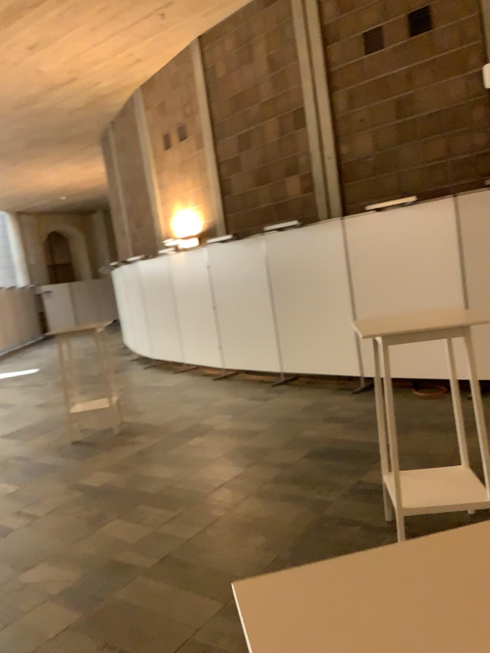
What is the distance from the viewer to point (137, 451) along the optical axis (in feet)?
16.2

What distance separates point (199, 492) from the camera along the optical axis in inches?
153

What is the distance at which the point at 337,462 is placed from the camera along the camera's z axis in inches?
161

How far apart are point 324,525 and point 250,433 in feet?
6.08

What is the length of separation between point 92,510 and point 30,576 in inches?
31.5

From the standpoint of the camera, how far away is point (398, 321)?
2816 millimetres

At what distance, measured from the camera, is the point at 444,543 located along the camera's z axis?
28.4 inches

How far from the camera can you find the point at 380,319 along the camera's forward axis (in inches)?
113

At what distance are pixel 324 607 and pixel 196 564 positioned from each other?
8.41 feet

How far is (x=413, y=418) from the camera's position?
477cm

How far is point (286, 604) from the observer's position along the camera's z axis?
2.08 feet

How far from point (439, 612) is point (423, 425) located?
4166mm

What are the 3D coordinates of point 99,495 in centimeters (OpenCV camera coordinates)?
(-108, 131, 410)

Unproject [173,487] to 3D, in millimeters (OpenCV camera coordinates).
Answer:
(-518, 1238, 4043)

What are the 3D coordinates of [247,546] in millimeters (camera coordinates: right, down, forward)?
(21, 1278, 3094)

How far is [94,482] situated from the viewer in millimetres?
4371
